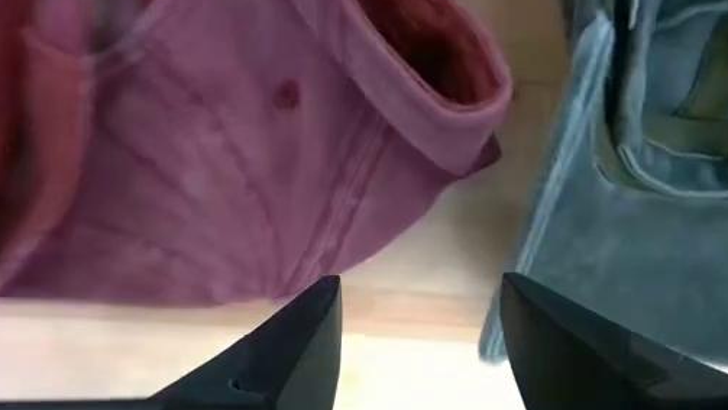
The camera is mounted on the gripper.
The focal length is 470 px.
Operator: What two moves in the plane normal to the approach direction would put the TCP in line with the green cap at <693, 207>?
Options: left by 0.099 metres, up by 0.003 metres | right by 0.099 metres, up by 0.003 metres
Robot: right by 0.099 metres, up by 0.003 metres
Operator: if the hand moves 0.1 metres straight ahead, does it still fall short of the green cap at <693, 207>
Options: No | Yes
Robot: No
